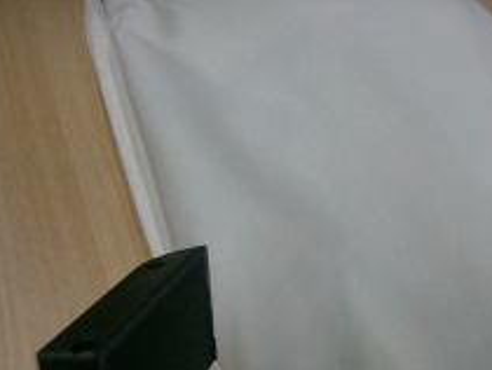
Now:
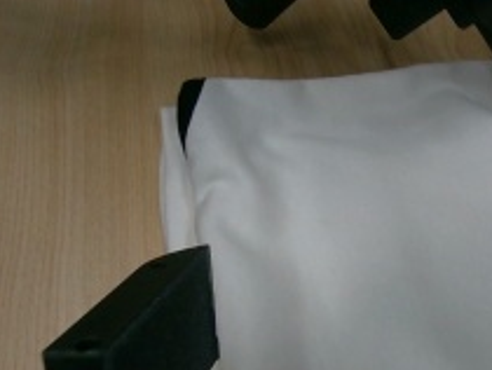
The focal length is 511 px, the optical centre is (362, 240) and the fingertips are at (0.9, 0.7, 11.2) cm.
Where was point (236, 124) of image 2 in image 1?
out of view
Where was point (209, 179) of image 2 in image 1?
[120, 7]
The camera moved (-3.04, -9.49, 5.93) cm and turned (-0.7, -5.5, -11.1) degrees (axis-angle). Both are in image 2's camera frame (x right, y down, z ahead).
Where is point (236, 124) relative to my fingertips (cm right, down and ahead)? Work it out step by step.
Same point in image 1: out of view, so can't triangulate
Depth by eye ≈ 19.0 cm
Right of the camera = (x − centre x) × depth ÷ focal length = (236 − 362) × 19.0 ÷ 511 = -4.7 cm
Down from the camera = (y − centre y) × depth ÷ focal length = (124 − 240) × 19.0 ÷ 511 = -4.3 cm
Offset = (right, down, depth) − fingertips = (-4.7, -4.3, 19.0) − (0.9, 0.7, 11.2) = (-5.6, -5.0, 7.8) cm
Between the fingers? no
